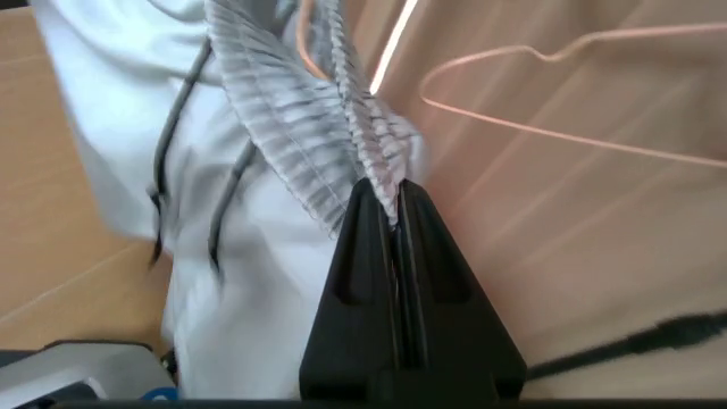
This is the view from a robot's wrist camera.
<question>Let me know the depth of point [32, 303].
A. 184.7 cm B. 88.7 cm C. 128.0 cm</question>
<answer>B.</answer>
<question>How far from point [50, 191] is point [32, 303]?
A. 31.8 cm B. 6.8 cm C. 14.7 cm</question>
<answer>A.</answer>
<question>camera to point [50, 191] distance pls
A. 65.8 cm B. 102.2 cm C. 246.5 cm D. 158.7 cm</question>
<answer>B.</answer>
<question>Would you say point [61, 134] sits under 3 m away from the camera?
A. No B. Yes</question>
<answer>B.</answer>
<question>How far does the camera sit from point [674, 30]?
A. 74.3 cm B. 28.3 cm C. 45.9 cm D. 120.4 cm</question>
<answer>C.</answer>
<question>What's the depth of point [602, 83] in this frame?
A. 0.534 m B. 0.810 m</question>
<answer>A.</answer>
